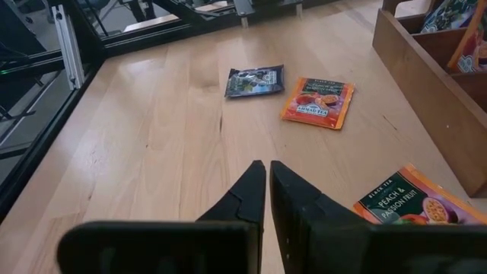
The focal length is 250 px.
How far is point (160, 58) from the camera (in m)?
0.453
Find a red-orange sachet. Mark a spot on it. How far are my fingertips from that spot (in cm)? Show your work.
Where the fingertips would meet: pixel (265, 178), depth ≈ 10.9 cm
Red-orange sachet: pixel (318, 101), depth ≈ 27.1 cm
Forward = object depth − fingertip depth = 27.1 − 10.9 = 16.2 cm
Right of the fingertips ≈ 7.3 cm
Down from the fingertips ≈ -5.6 cm
Distance = √(forward² + right² + down²) = √(16.2² + 7.3² + (-5.6)²) = 18.6 cm
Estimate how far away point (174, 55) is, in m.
0.450
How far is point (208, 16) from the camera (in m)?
0.483
